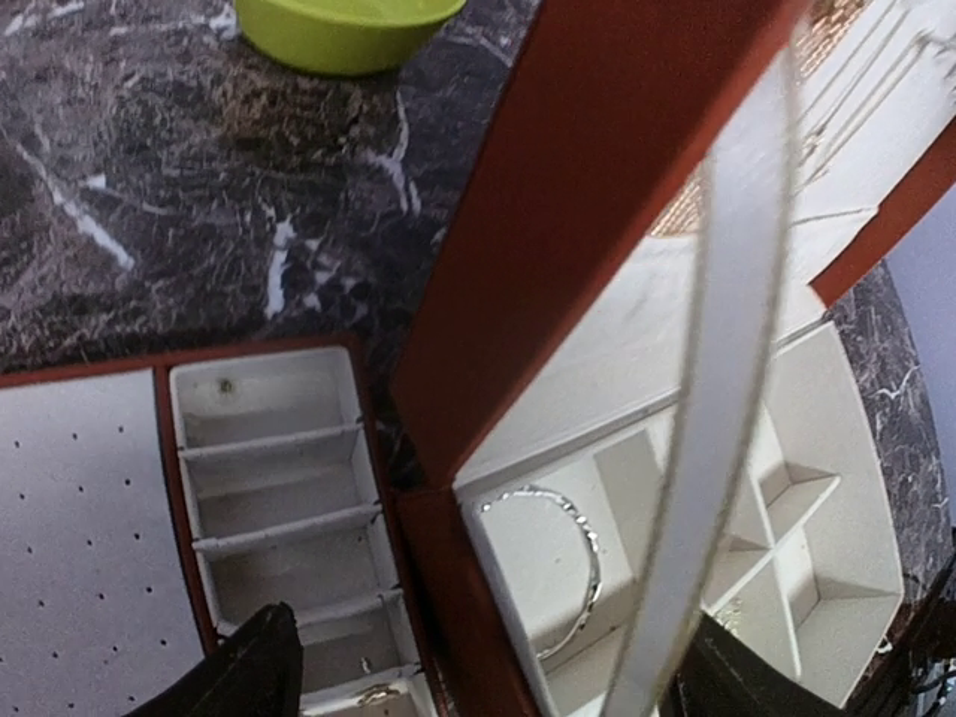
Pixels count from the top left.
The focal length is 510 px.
Along the horizontal axis of the image, is the white ribbon stay at (717, 374) left or right of the side tray at (269, 493)?
=> right
Suppose the white ribbon stay at (717, 374) doesn't move. Would the side tray at (269, 493) have to travel farther from the camera or closer to the camera to reach it?
=> closer
To get to the white ribbon stay at (717, 374), does the side tray at (269, 493) need to travel up or down in the frame?
=> up
